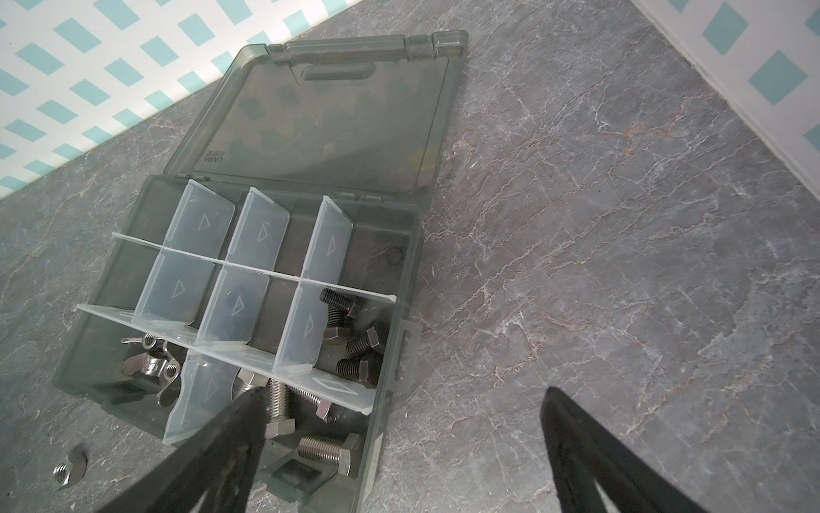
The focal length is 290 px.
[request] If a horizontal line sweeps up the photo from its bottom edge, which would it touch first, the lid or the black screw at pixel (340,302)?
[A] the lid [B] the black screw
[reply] [B] the black screw
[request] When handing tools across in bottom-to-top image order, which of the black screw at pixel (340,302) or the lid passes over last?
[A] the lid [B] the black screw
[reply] [A] the lid
